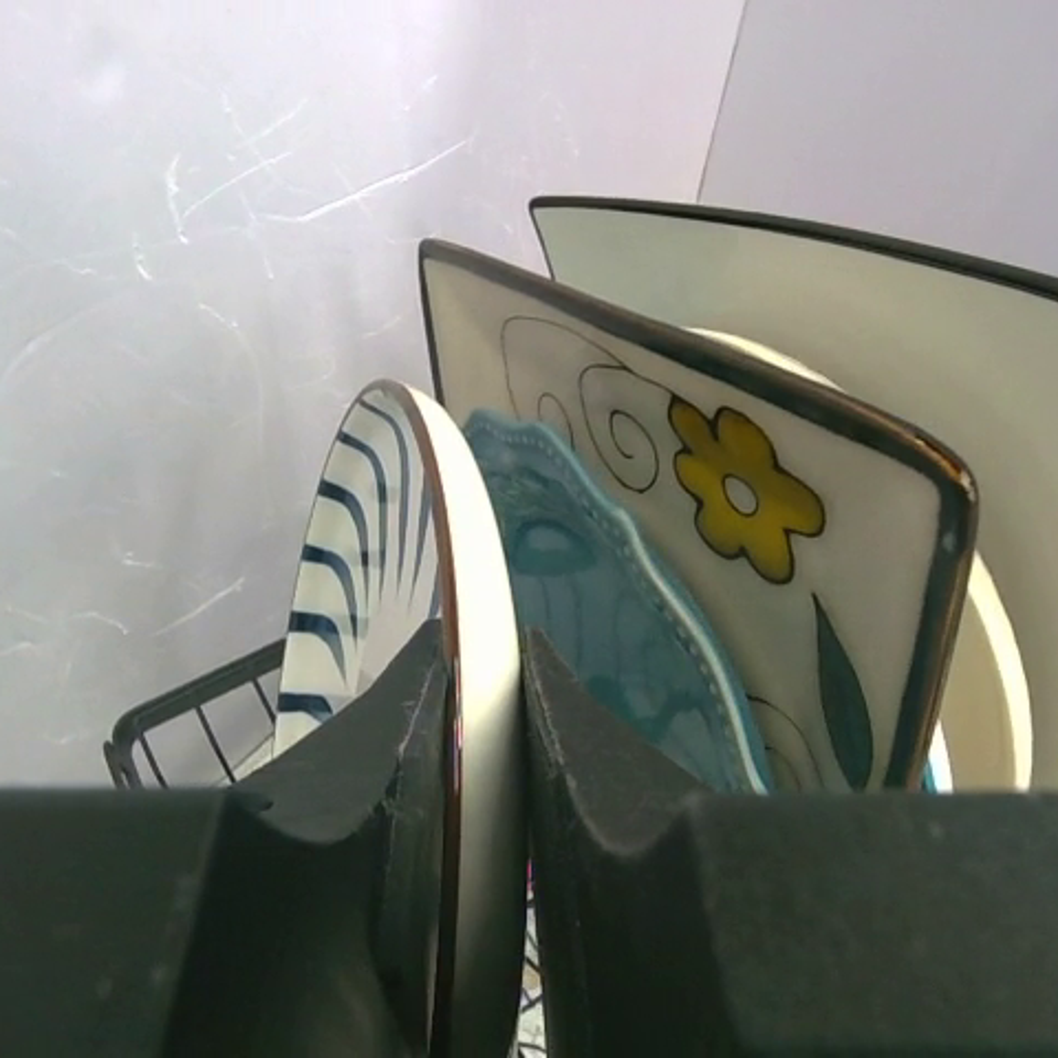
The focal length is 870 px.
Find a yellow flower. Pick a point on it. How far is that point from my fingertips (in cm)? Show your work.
Where the fingertips would meet: at (483, 641), depth ≈ 14.9 cm
Yellow flower: at (752, 505), depth ≈ 19.9 cm
Ahead = object depth - fingertip depth = 19.9 - 14.9 = 5.0 cm
Right of the fingertips ≈ 6.1 cm
Down from the fingertips ≈ -2.5 cm
Total distance = √(ahead² + right² + down²) = √(5.0² + 6.1² + (-2.5)²) = 8.3 cm
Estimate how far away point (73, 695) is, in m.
0.432
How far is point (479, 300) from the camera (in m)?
0.271
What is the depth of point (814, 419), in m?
0.163
